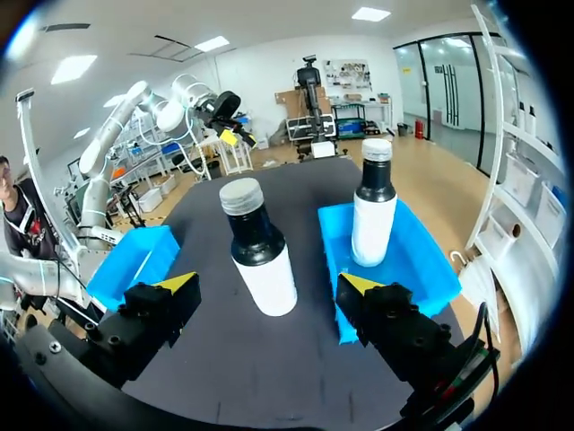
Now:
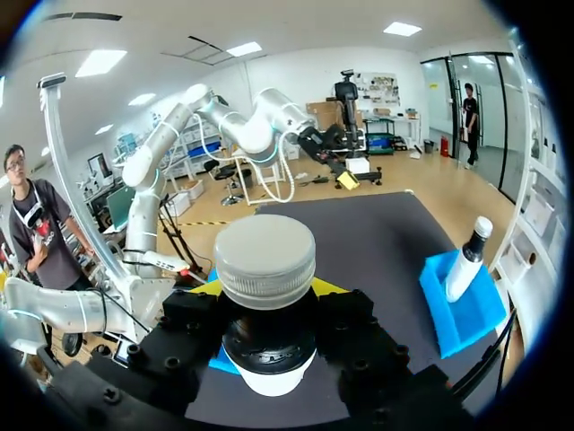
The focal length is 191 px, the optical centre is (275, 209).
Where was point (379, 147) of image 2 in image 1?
[350, 132]
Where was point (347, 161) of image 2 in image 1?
[312, 145]
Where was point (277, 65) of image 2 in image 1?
[245, 57]
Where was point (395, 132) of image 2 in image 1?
[366, 116]
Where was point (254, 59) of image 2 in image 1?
[223, 53]
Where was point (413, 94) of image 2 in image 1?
[387, 80]
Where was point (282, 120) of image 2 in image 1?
[187, 99]
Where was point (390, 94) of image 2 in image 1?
[361, 80]
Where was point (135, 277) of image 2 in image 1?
[83, 247]
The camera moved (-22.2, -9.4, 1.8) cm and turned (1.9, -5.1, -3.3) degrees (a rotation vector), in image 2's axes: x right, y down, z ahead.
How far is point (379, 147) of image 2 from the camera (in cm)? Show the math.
Match in image 1: (350, 132)
Lens distortion: too large to triangulate
Depth ≈ 345.4 cm
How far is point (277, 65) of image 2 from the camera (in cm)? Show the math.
Match in image 1: (245, 57)
Lens distortion: too large to triangulate
Depth ≈ 328.1 cm
